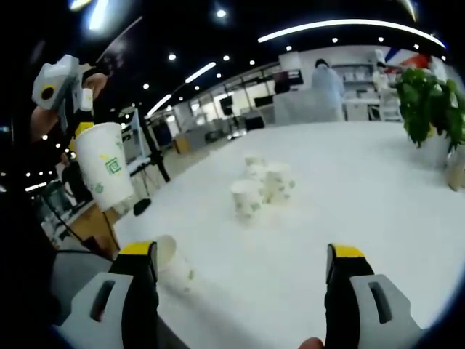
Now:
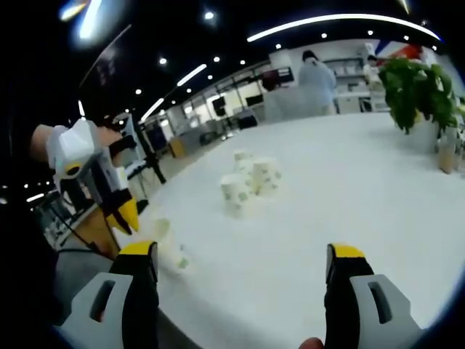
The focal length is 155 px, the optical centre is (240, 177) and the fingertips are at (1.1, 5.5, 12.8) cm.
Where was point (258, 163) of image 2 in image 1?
[272, 171]
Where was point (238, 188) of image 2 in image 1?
[251, 197]
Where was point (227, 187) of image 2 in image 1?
[238, 195]
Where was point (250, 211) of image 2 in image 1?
[261, 221]
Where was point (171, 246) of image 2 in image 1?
[179, 261]
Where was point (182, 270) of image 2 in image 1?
[189, 282]
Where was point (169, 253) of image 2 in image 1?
[176, 268]
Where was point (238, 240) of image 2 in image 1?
[249, 252]
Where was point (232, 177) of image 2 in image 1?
[243, 184]
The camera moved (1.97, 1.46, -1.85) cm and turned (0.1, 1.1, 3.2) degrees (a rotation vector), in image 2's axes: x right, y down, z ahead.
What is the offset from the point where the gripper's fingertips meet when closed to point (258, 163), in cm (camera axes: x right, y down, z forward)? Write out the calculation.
Match in image 1: (272, 171)
Lens distortion: small
Corrected for the turn = (272, 171) rotated by (-0.1, -1.1, -3.2) degrees = (269, 170)
Shift in x = 269 - 258 = 11 px
Pixels from centre = 269 - 240 = 29 px
Depth = (focal length * move right - pixels from centre * move ahead) / shift = (155 * 1.97 - 29 * (-1.85)) / 11 = (305.35 - (-53.65)) / 11 = 359 / 11 = 32.6 cm
Right of the camera = (x - centre x) * depth / focal length = (258 - 240) * 32.6 / 155 = 3.8 cm
Down from the camera = (y - centre y) * depth / focal length = (163 - 177) * 32.6 / 155 = -2.9 cm
From the fingertips = (right, down, depth) - fingertips = (3.8, -2.9, 32.6) - (1.1, 5.5, 12.8) = (2.7, -8.4, 19.8) cm
Between the fingers? no
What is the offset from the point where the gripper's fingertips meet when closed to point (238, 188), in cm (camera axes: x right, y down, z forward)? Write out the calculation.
Match in image 1: (251, 197)
Lens distortion: small
Corrected for the turn = (251, 197) rotated by (-0.1, -1.1, -3.2) degrees = (249, 197)
Shift in x = 249 - 238 = 11 px
Pixels from centre = 249 - 240 = 9 px
Depth = (focal length * move right - pixels from centre * move ahead) / shift = (155 * 1.97 - 9 * (-1.85)) / 11 = (305.35 - (-16.65)) / 11 = 322 / 11 = 29.3 cm
Right of the camera = (x - centre x) * depth / focal length = (238 - 240) * 29.3 / 155 = -0.4 cm
Down from the camera = (y - centre y) * depth / focal length = (188 - 177) * 29.3 / 155 = 2.1 cm
From the fingertips = (right, down, depth) - fingertips = (-0.4, 2.1, 29.3) - (1.1, 5.5, 12.8) = (-1.5, -3.4, 16.5) cm
Between the fingers? no
